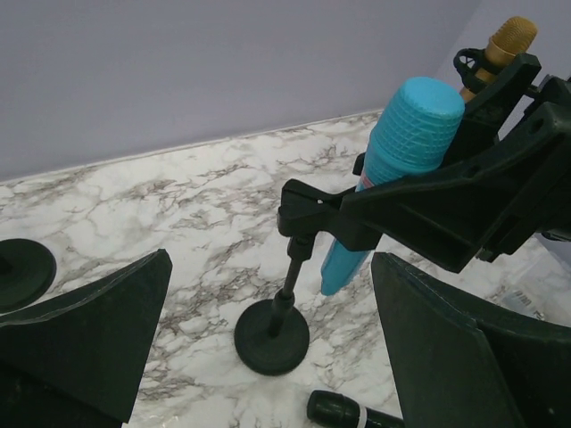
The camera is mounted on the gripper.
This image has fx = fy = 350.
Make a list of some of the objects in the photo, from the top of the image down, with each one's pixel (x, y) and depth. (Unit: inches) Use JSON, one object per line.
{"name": "black microphone stand", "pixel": [499, 184], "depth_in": 6.7}
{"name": "black microphone stand", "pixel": [28, 267], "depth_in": 19.0}
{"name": "clear plastic bag", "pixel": [542, 292], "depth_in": 26.4}

